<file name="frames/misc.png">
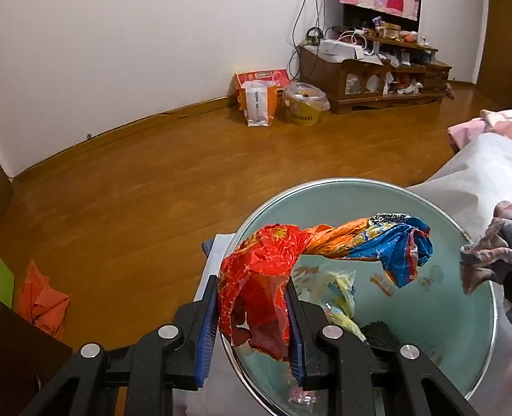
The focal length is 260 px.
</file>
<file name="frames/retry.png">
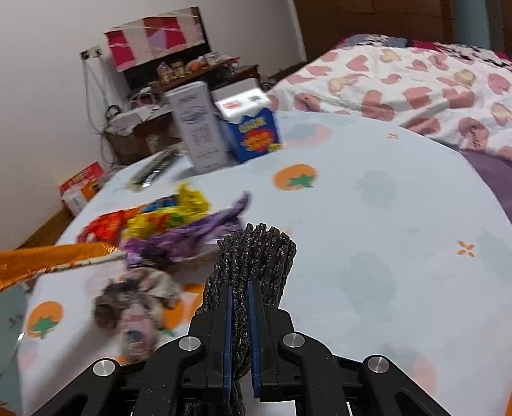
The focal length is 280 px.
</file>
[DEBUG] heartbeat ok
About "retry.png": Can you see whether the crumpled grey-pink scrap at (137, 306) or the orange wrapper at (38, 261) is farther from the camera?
That would be the crumpled grey-pink scrap.
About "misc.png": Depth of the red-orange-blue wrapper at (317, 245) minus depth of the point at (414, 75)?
Estimated -156 cm.
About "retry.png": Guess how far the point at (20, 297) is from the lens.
Somewhere near 33 cm.
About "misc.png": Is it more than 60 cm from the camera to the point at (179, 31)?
yes
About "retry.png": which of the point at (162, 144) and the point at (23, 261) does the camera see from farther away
The point at (162, 144), I'd say.
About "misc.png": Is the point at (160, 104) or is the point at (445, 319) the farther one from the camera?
My answer is the point at (160, 104).
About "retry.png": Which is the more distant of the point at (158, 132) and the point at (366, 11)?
I'd go with the point at (366, 11).
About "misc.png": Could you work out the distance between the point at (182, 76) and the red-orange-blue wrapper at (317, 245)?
Around 176 cm.
